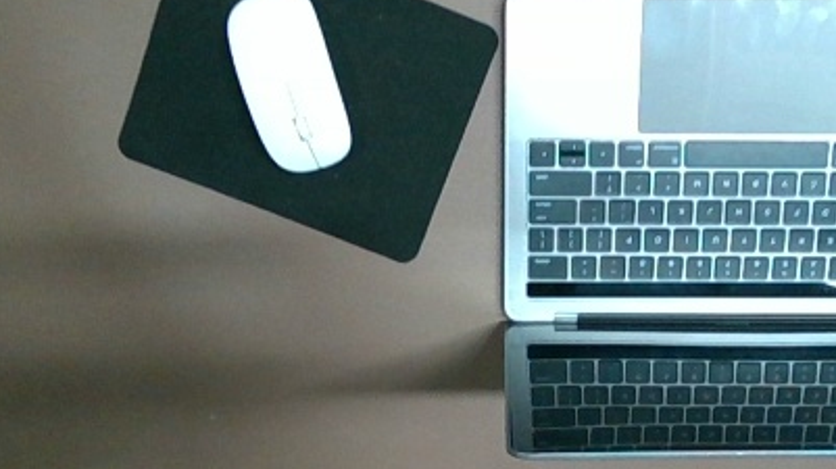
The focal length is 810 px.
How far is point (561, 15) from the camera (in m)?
0.50
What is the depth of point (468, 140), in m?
0.52
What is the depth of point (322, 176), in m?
0.53
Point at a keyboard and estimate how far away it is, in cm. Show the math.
Position in the image: (622, 211)
Opposite edges: (740, 283), (741, 143)
Span in the image = sqrt((741 - 740)^2 + (283 - 143)^2) = 140 px
True span: about 9.1 cm
Depth = focal length * true span / span in the image = 810 * 9.1 / 140 = 52.6 cm
